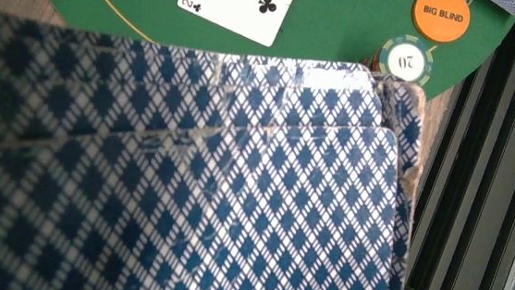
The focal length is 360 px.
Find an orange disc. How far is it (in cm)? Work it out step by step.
Location: (442, 12)
Edges: (415, 1), (467, 28)
Size in the image = √((467 - 415)² + (28 - 1)²) = 59 px
Physical size ≈ 5.0 cm
Depth = focal length × physical size / size in the image = 360 × 5.0 / 59 = 30.5 cm
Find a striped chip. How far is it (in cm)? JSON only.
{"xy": [405, 60], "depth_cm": 25.2}
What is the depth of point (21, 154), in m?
0.035
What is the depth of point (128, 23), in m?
0.294
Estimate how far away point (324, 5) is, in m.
0.303
